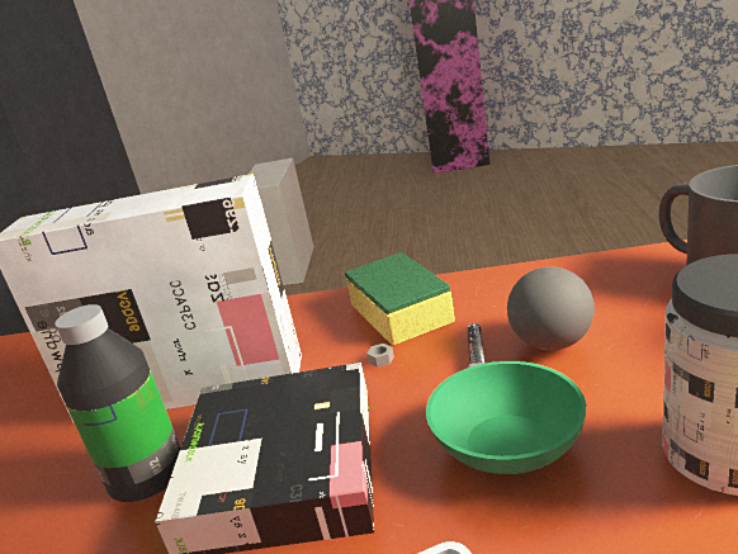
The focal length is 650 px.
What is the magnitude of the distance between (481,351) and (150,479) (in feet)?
0.878

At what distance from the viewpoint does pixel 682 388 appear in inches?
14.28

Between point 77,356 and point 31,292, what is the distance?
12.0cm

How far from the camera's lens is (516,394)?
46.7 centimetres

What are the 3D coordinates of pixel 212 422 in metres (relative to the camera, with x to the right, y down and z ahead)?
(-0.113, 0.105, 0.463)

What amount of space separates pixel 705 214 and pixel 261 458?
0.387 m

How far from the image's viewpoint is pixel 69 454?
1.699 feet

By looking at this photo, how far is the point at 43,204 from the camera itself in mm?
1532

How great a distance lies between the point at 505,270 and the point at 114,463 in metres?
0.413

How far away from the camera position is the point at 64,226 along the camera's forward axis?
482 millimetres

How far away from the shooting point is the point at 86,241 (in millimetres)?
483

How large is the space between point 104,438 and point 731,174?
21.20 inches

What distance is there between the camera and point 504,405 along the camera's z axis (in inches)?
18.40

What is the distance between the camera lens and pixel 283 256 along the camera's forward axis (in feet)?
8.349

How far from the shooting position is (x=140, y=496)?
453 mm

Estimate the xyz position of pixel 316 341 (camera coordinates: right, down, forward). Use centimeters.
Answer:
(-5.0, 6.1, 61.1)

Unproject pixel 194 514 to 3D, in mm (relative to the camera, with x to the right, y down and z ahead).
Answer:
(-104, 141, 383)
